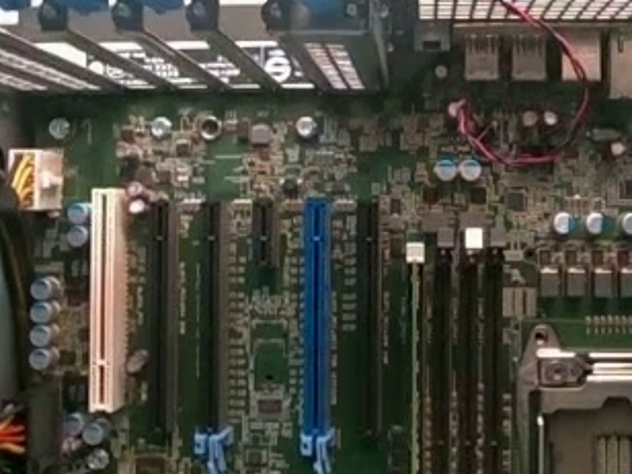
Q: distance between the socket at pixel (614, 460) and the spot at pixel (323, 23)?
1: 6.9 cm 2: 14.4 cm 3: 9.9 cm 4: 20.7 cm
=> 4: 20.7 cm
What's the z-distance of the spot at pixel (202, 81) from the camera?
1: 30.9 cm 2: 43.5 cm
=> 1: 30.9 cm
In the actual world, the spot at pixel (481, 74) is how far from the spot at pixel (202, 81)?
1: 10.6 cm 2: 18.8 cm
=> 1: 10.6 cm
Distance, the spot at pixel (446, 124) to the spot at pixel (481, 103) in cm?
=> 1.6 cm
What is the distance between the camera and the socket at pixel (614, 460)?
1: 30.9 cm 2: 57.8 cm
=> 1: 30.9 cm
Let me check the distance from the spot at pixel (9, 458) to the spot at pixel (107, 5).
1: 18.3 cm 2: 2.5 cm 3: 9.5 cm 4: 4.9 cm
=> 1: 18.3 cm
